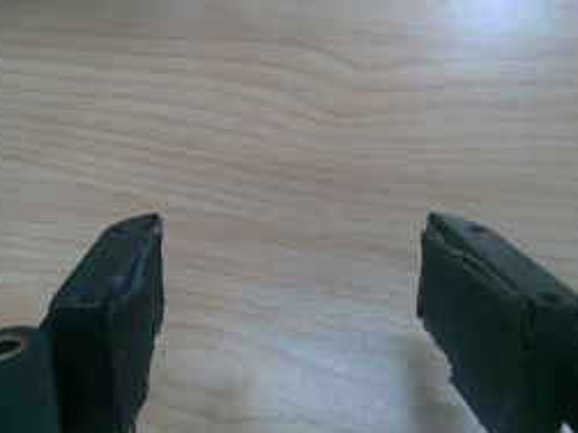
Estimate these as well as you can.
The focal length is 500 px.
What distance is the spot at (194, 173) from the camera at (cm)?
16.6 cm

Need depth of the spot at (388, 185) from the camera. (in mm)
155 mm

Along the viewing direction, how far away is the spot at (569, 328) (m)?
0.071 m

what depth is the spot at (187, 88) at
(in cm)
19.2 cm

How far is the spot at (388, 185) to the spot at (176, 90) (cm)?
9.1 cm

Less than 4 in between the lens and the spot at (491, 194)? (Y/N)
N

